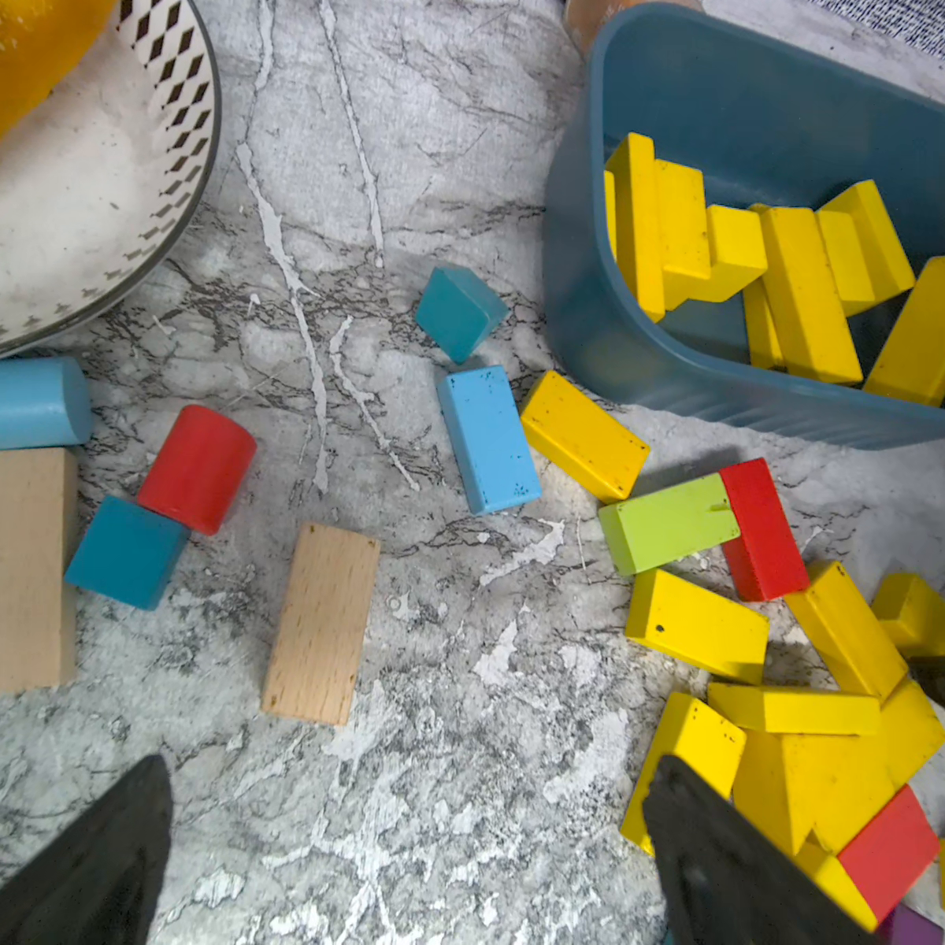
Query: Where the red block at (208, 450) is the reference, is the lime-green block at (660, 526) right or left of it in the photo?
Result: Right
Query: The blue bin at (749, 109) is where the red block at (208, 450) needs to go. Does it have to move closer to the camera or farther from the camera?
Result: Farther
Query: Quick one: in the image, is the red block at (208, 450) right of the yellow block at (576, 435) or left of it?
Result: Left
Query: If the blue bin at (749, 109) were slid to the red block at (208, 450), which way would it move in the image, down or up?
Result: Down
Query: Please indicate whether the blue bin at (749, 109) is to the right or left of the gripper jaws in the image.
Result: Right
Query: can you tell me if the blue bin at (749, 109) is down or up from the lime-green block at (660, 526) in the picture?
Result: Up
